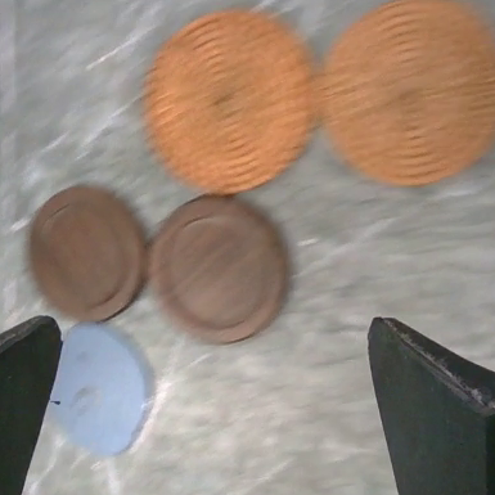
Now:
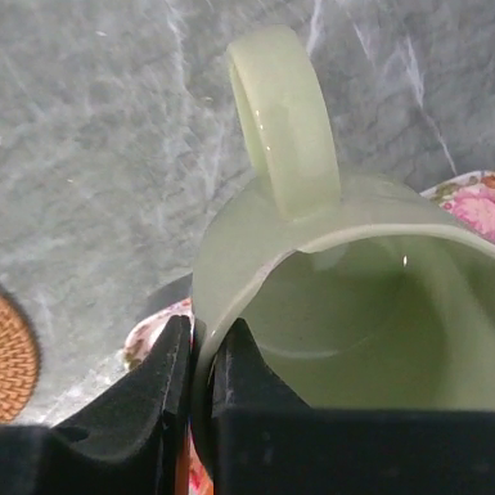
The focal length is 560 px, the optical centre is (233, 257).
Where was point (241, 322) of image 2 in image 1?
moved
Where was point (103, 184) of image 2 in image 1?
out of view
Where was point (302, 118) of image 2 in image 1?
moved
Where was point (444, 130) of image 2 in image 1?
out of view
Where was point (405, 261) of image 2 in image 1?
out of view
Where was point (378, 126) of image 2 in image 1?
out of view
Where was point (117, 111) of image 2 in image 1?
out of view
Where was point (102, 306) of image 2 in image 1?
out of view
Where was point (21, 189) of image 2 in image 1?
out of view
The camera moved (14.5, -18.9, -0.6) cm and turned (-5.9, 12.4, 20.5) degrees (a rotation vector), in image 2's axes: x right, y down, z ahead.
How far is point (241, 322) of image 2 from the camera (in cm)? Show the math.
In image 1: it moved, so can't triangulate
Estimated depth: about 13.1 cm
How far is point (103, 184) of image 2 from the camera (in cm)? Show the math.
In image 1: out of view, so can't triangulate
Estimated depth: about 28.2 cm
